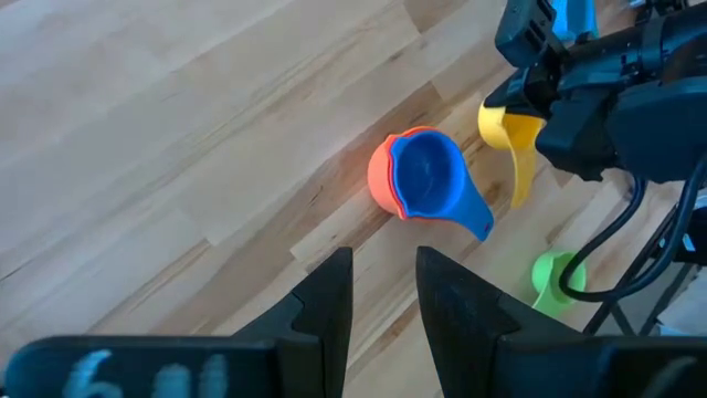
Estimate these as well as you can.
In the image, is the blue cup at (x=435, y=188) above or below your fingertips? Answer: Above
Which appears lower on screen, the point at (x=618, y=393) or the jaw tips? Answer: The point at (x=618, y=393)
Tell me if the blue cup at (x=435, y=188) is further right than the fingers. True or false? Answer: True
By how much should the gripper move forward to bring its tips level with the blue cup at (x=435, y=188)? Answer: 242 millimetres
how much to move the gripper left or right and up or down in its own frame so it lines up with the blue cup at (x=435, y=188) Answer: Right by 68 millimetres; down by 53 millimetres
